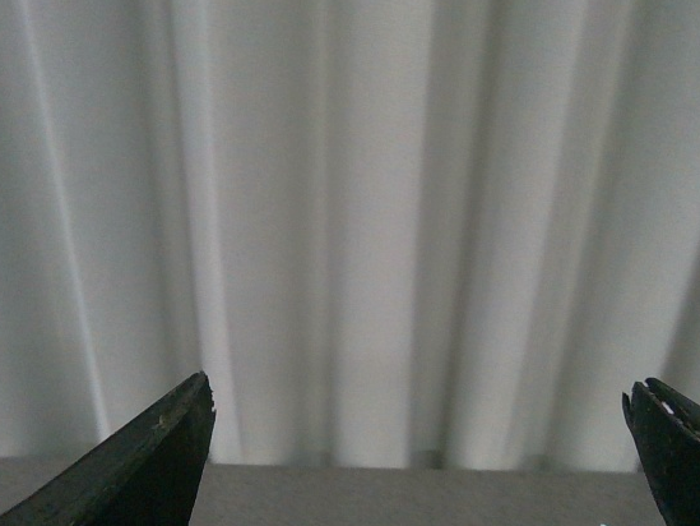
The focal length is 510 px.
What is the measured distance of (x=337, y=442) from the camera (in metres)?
0.640

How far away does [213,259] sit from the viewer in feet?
1.716

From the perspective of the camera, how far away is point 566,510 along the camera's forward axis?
566mm

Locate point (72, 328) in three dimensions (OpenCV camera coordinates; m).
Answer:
(-0.333, 0.079, 0.616)

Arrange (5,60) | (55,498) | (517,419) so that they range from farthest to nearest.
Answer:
(517,419), (5,60), (55,498)

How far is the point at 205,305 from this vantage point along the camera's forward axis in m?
0.551

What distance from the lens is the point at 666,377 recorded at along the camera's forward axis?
23.03 inches

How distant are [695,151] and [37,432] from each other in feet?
2.693

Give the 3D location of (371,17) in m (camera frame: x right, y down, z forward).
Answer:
(0.019, -0.214, 0.446)

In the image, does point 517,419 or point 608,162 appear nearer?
point 608,162

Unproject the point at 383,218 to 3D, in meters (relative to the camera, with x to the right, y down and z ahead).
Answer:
(0.034, -0.045, 0.522)

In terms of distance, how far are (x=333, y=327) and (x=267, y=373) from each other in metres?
0.094

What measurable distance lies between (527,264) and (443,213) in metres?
0.105

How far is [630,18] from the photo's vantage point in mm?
460

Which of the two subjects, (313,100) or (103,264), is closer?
(313,100)

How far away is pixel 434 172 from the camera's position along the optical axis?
509 mm

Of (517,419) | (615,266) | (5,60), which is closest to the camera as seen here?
(5,60)

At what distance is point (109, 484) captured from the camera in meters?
0.070

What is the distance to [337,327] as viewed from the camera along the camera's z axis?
58.1 cm

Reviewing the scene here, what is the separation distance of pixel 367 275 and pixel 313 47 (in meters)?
0.230

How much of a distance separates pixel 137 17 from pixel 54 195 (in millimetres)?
192

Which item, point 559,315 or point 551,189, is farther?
point 559,315

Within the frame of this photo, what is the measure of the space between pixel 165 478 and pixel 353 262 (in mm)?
468
